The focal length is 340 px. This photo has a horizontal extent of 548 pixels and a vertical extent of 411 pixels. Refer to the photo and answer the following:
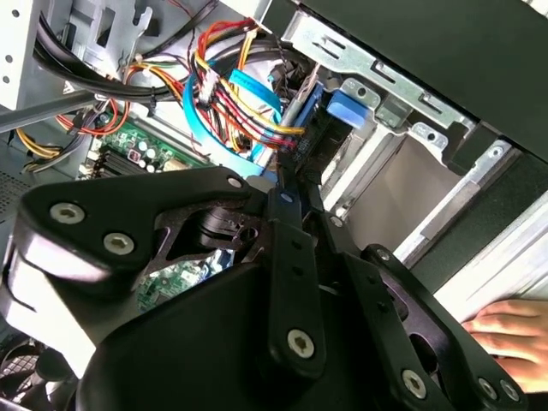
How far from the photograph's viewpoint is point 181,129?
31.8 cm

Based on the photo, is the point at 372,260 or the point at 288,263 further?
the point at 372,260

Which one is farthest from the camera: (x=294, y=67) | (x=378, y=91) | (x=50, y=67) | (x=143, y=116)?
(x=143, y=116)

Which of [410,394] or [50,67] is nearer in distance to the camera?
[410,394]

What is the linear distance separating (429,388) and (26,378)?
0.383 metres

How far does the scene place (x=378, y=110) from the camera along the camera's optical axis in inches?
5.81

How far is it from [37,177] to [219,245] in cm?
31.2

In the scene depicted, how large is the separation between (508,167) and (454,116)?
3.0 centimetres

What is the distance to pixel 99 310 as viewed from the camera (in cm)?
6.7

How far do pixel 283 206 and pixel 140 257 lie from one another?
5.6 centimetres

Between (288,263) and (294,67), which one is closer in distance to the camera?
(288,263)

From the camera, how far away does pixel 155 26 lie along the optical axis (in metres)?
0.285

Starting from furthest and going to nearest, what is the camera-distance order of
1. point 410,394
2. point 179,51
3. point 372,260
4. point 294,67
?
point 179,51 > point 294,67 > point 372,260 > point 410,394

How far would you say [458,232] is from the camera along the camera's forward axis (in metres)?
0.146

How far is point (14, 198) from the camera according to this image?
0.983ft

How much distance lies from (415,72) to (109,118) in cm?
28.0

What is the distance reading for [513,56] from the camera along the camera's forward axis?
116 millimetres

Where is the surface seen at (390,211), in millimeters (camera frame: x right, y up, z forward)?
(85, -5, 242)

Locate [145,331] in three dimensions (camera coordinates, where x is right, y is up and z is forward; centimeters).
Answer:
(-2.3, -2.3, 6.1)

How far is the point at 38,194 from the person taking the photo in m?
0.071

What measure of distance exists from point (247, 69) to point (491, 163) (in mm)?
212

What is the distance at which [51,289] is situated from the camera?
66 millimetres

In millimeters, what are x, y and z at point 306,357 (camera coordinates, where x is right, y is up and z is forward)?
(6, -29, 63)
